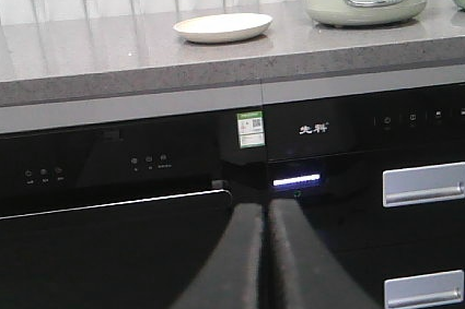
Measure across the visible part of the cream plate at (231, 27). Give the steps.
Actual size ≈ 17.2 cm
Edge pixels: (178, 33), (269, 23)
Size in pixels = √((269 − 178)² + (33 − 23)²) = 92 px
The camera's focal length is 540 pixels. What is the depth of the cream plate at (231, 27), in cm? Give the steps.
Distance from the camera = focal length × actual size ÷ size in pixels = 540 × 17.2 ÷ 92 = 101.0 cm
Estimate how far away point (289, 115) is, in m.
0.940
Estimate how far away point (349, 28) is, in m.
1.038
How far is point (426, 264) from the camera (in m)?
1.071
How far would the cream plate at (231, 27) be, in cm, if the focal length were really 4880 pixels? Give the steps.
Distance from the camera = focal length × actual size ÷ size in pixels = 4880 × 17.2 ÷ 92 = 912.3 cm
